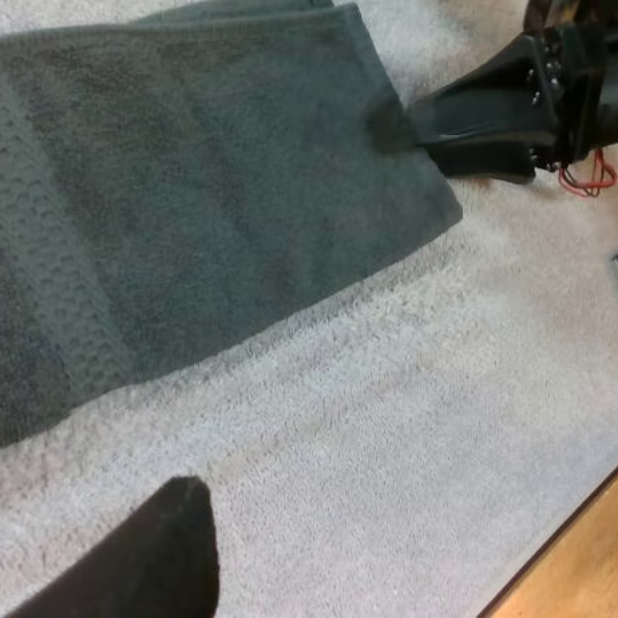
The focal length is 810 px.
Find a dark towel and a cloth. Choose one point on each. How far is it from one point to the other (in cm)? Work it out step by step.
Dark towel: at (169, 179), depth: about 36.9 cm
Cloth: at (395, 443), depth: about 42.3 cm
Offset in the image plane: about 16.4 cm
Depth offset = 42.3 - 36.9 = 5.4 cm
Total distance = sqrt(offset in the image plane^2 + depth offset^2) = sqrt(16.4^2 + 5.4^2) = 17.3 cm
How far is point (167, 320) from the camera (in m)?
0.35
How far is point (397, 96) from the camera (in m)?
0.50
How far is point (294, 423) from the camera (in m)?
0.38
